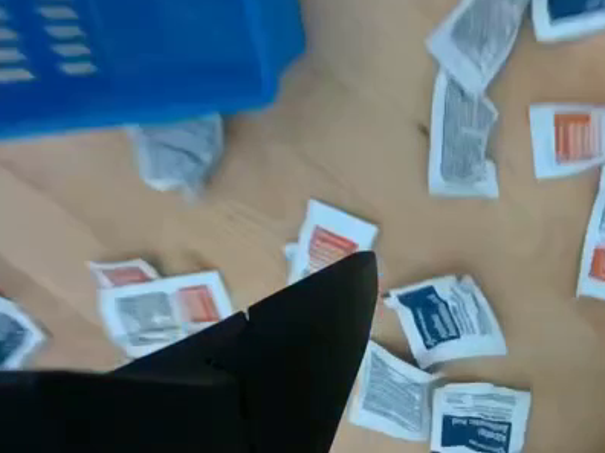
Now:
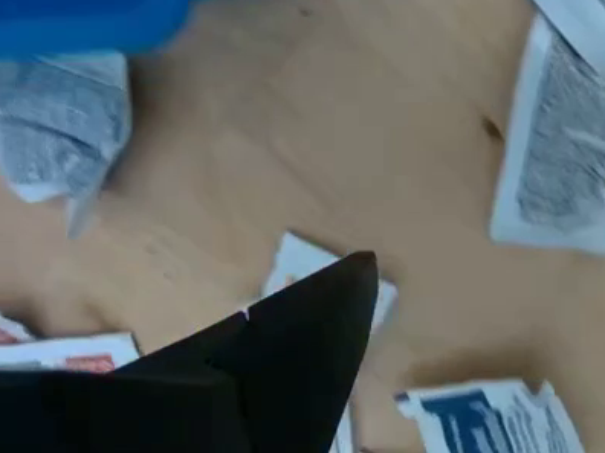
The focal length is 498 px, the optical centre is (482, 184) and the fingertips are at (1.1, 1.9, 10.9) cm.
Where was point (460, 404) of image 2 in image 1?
[421, 297]
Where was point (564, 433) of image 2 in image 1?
[485, 311]
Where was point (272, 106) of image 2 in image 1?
[300, 124]
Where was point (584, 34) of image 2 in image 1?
[464, 76]
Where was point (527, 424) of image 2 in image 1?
[463, 309]
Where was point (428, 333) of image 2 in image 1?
[399, 253]
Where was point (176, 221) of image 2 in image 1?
[246, 197]
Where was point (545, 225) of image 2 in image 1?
[457, 182]
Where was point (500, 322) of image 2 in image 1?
[439, 242]
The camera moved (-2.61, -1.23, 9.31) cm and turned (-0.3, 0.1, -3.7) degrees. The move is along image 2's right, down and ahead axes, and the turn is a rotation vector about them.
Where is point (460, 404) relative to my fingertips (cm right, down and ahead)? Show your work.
In image 1: (421, 297)
Lens distortion: small
With the camera's turn undone = (421, 297) rotated by (0.3, -0.1, 3.7) degrees = (413, 290)
Parallax in y = 290 - 404 = -114 px
Pixels from centre = 290 - 184 = 106 px
Depth = (focal length * move down - pixels from centre * move ahead) / parallax = (498 * (-1.23) - 106 * 9.31) / (-114) = (-612.54 - 986.86) / (-114) = -1599.4 / (-114) = 14.0 cm
Right of the camera = (x - centre x) * depth / focal length = (460 - 482) * 14.0 / 498 = -0.6 cm
Down from the camera = (y - centre y) * depth / focal length = (404 - 184) * 14.0 / 498 = 6.2 cm
From the fingertips = (right, down, depth) - fingertips = (-0.6, 6.2, 14.0) - (1.1, 1.9, 10.9) = (-1.7, 4.3, 3.1) cm
Would closing now pinch that exact spot? no
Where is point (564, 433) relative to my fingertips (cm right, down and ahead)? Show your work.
In image 1: (485, 311)
Lens distortion: small
With the camera's turn undone = (485, 311) rotated by (0.3, -0.1, 3.7) degrees = (476, 308)
Parallax in y = 308 - 433 = -125 px
Pixels from centre = 308 - 184 = 124 px
Depth = (focal length * move down - pixels from centre * move ahead) / parallax = (498 * (-1.23) - 124 * 9.31) / (-125) = (-612.54 - 1154.44) / (-125) = -1766.98 / (-125) = 14.1 cm
Right of the camera = (x - centre x) * depth / focal length = (564 - 482) * 14.1 / 498 = 2.3 cm
Down from the camera = (y - centre y) * depth / focal length = (433 - 184) * 14.1 / 498 = 7.0 cm
From the fingertips = (right, down, depth) - fingertips = (2.3, 7.0, 14.1) - (1.1, 1.9, 10.9) = (1.2, 5.1, 3.2) cm
Would closing now pinch that exact spot? no
